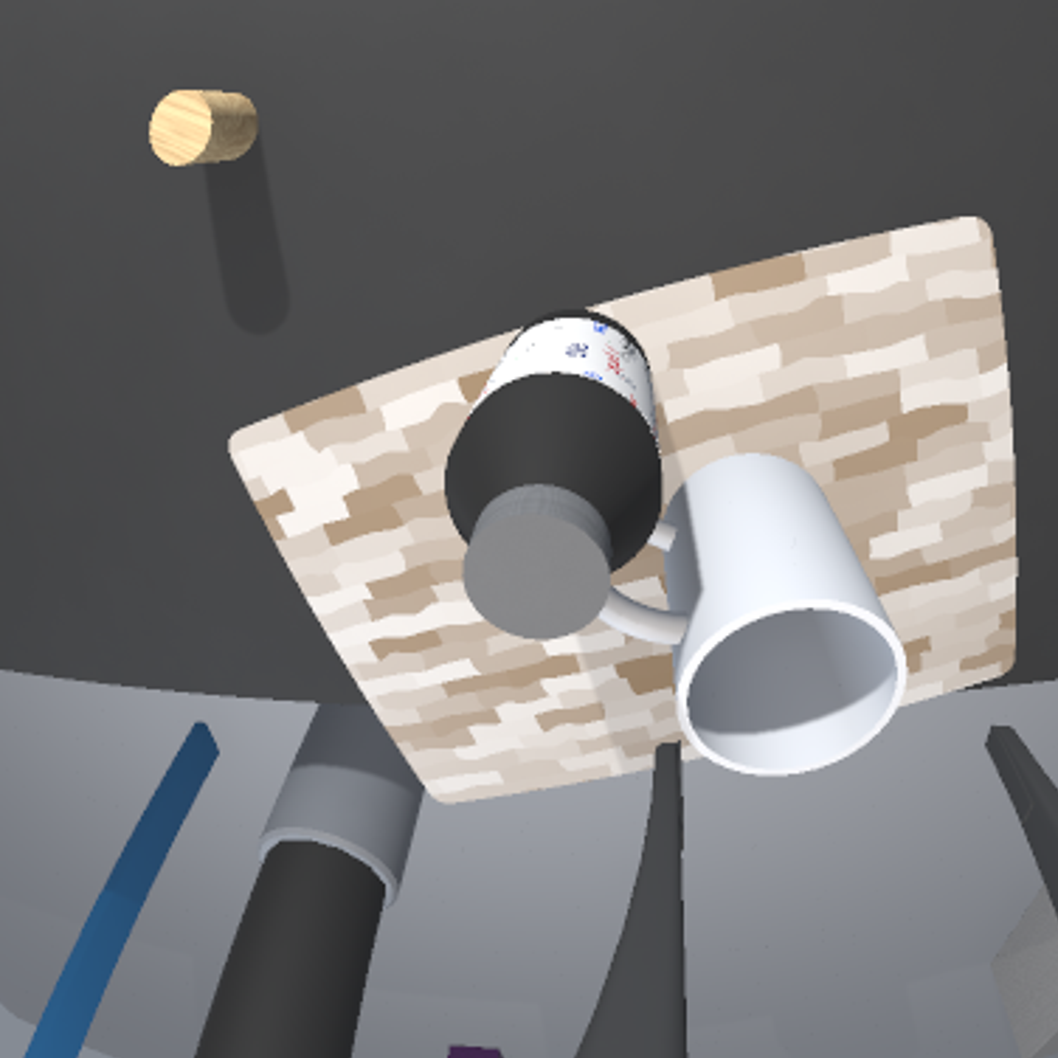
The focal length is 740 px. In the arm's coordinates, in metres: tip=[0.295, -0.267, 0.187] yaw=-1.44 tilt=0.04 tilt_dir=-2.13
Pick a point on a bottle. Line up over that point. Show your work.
Bottle: pixel (555, 474)
Where the gripper would land: (733, 430)
Offset right in the image ≈ -0.054 m
Offset up in the image ≈ 0.034 m (as if seen from straight overhead; perspective puts the point's pixel below the landing spot)
Image right, in the arm's axes = (cos(yaw), sin(yaw)) = (cos(-1.44), sin(-1.44)) = (0.130, -0.991)
Image up, in the arm's axes = (-sin(yaw), cos(yaw)) = (0.991, 0.130)
Move = offset right × image right + offset up × image up = -0.054 × (0.130, -0.991) + 0.034 × (0.991, 0.130) = (0.027, 0.058) m
Target = tip + move = (0.295, -0.267) + (0.027, 0.058) = (0.322, -0.209) m
Distance to move = √(0.027² + 0.058²) = 0.064 m
Lined up already (within 0.02 m)? 0.064 ≥ 0.02, so no
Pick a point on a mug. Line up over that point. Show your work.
Mug: pixel (778, 665)
Where the gripper would land: (733, 430)
Offset right in the image ≈ 0.015 m
Offset up in the image ≈ -0.074 m
Image right, in the arm's axes = (cos(yaw), sin(yaw)) = (cos(-1.44), sin(-1.44)) = (0.130, -0.991)
Image up, in the arm's axes = (-sin(yaw), cos(yaw)) = (0.991, 0.130)
Move = offset right × image right + offset up × image up = 0.015 × (0.130, -0.991) + (-0.074) × (0.991, 0.130) = (-0.071, -0.024) m
Target = tip + move = (0.295, -0.267) + (-0.071, -0.024) = (0.224, -0.291) m
Distance to move = √((-0.071)² + (-0.024)²) = 0.075 m
Lined up already (within 0.02 m)? 0.075 ≥ 0.02, so no
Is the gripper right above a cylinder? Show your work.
Cylinder: pixel (204, 128)
Where the gripper would land: (733, 430)
Offset right in the image ≈ -0.172 m
Offset up in the image ≈ 0.124 m
Image right, in the arm's axes = (cos(yaw), sin(yaw)) = (cos(-1.44), sin(-1.44)) = (0.130, -0.991)
Image up, in the arm's axes = (-sin(yaw), cos(yaw)) = (0.991, 0.130)
Move = offset right × image right + offset up × image up = -0.172 × (0.130, -0.991) + 0.124 × (0.991, 0.130) = (0.101, 0.187) m
Target = tip + move = (0.295, -0.267) + (0.101, 0.187) = (0.396, -0.080) m
Distance to move = √(0.101² + 0.187²) = 0.213 m
Lined up (within 0.02 m)? 0.213 ≥ 0.02, so no
